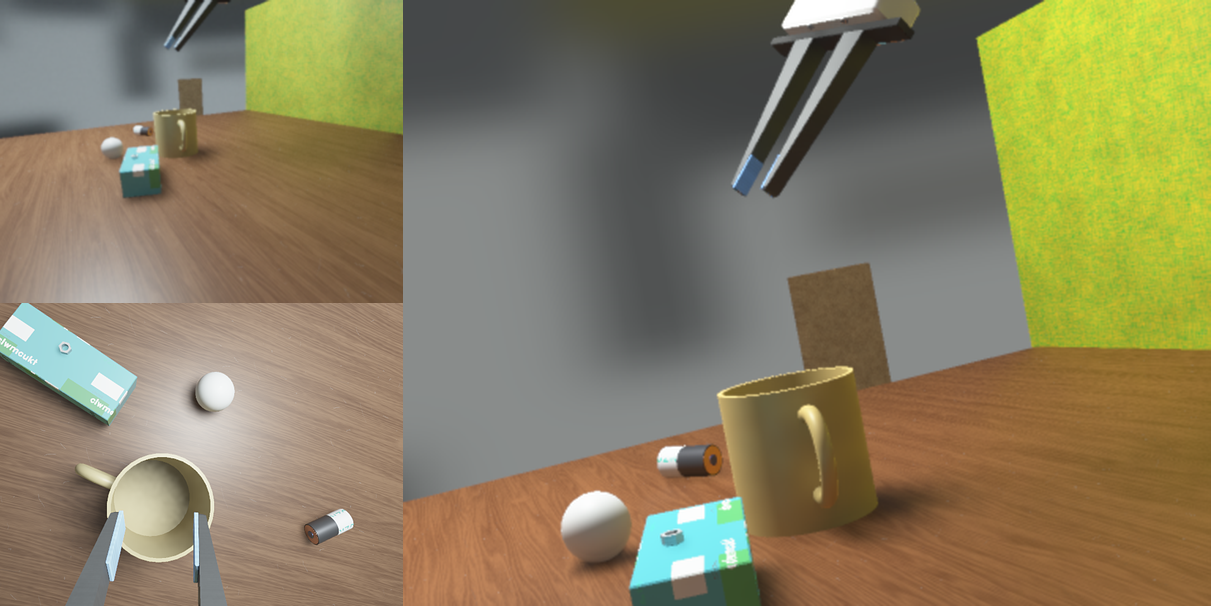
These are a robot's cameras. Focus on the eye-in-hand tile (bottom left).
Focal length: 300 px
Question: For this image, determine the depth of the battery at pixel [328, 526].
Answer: Maybe 353 mm.

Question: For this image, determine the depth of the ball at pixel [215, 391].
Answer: Maybe 308 mm.

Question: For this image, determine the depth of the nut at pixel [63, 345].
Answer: Maybe 272 mm.

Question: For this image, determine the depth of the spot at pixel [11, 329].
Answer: Maybe 263 mm.

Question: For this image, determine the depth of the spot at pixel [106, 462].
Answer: Maybe 316 mm.

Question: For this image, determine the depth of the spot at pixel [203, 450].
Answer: Maybe 345 mm.

